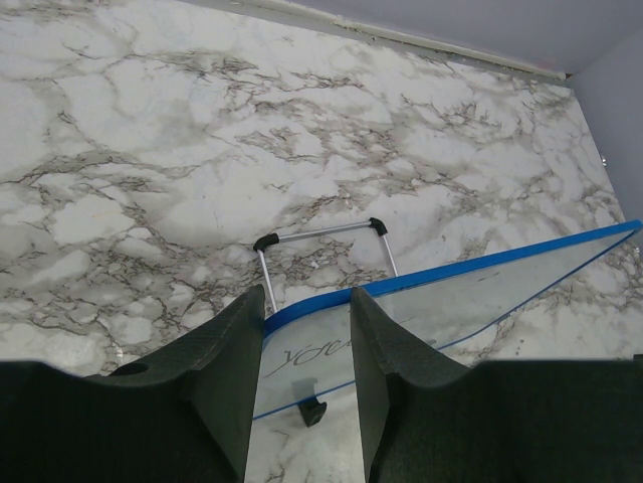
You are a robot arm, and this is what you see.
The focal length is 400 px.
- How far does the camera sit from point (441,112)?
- Roughly 564 mm
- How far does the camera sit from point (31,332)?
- Roughly 280 mm
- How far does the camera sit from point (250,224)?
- Roughly 381 mm
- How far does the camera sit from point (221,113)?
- Roughly 403 mm
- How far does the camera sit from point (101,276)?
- Roughly 311 mm
